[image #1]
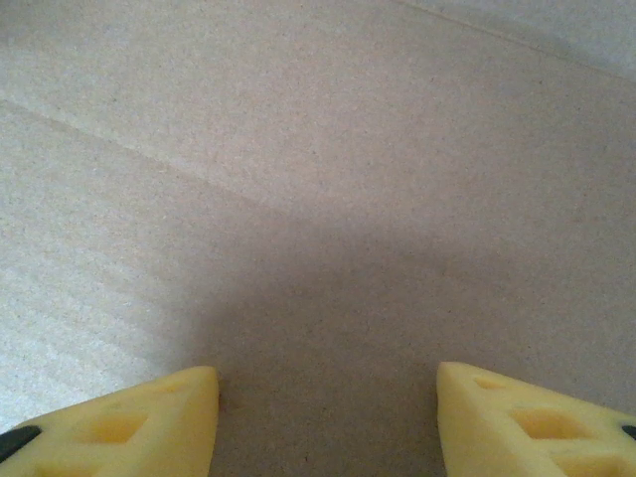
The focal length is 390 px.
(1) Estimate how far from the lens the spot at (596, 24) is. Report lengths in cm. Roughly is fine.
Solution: ~11 centimeters
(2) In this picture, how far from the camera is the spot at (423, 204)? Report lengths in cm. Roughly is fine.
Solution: ~10 centimeters
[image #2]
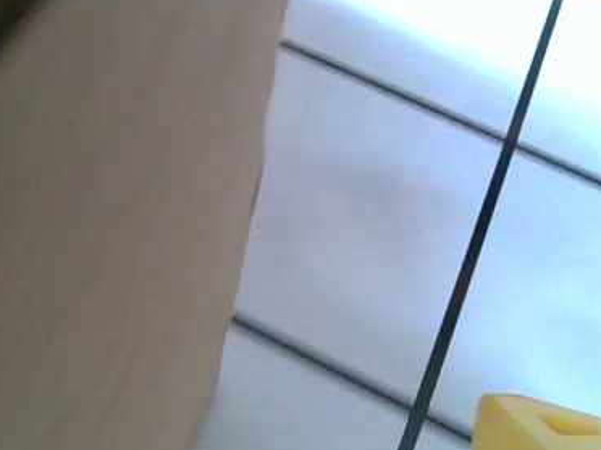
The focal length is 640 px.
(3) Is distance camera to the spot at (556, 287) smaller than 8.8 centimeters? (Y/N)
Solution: N
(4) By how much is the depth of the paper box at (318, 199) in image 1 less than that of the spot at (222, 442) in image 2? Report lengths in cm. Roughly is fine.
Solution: 6 centimeters
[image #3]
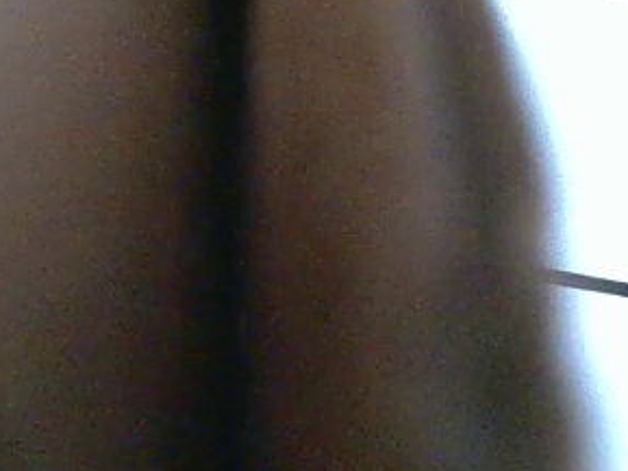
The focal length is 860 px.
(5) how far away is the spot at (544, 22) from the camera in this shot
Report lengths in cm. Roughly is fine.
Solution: ~25 centimeters
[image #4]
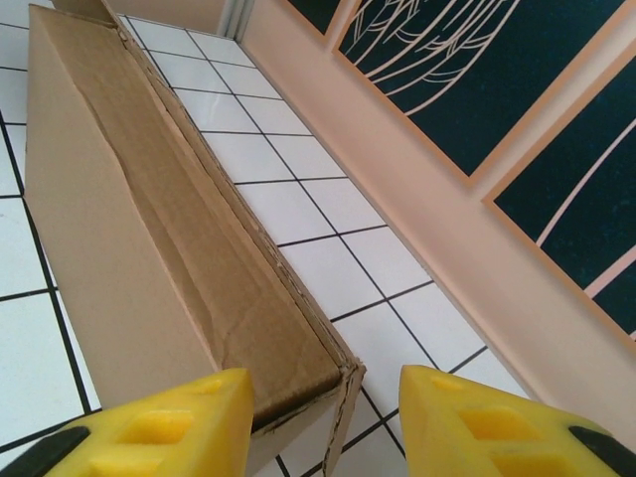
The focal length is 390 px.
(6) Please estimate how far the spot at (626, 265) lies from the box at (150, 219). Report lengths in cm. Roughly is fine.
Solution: ~44 centimeters
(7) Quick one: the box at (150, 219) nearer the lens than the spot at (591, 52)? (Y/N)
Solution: Y
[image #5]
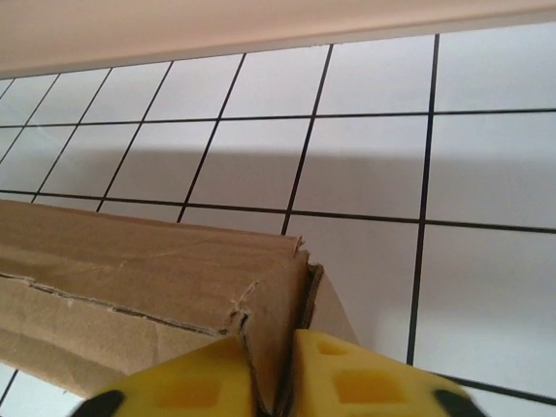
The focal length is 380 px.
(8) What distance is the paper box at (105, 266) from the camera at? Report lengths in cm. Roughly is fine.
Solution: ~11 centimeters
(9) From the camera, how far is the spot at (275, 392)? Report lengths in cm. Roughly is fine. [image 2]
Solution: ~17 centimeters
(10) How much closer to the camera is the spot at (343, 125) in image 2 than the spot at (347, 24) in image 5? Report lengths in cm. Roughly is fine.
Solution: 19 centimeters
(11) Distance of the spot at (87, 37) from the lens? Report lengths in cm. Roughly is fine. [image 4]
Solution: ~24 centimeters
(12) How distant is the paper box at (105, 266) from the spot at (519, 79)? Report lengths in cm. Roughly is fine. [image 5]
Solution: ~33 centimeters
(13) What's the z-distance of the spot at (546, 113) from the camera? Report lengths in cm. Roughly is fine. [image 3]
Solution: ~23 centimeters
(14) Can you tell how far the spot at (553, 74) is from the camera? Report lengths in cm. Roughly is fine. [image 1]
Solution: ~11 centimeters
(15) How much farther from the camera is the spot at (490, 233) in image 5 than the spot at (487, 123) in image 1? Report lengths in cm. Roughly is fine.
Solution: 15 centimeters
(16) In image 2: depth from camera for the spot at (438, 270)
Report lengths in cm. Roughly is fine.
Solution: ~20 centimeters
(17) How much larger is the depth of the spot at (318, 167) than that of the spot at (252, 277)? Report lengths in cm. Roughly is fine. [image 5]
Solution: ~23 centimeters
